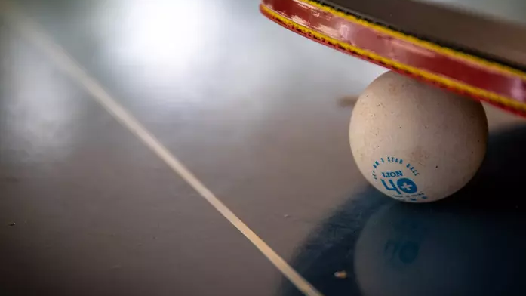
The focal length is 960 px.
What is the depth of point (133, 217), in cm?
28.4
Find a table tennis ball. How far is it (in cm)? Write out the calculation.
Location: (416, 138)
Opposite edges: (351, 117), (482, 159)
Apparent size = √((482 - 351)² + (159 - 117)²) = 138 px
Actual size ≈ 4.0 cm
Distance = focal length × actual size / apparent size = 960 × 4.0 / 138 = 27.8 cm
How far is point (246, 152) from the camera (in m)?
0.326
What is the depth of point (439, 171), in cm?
27.7
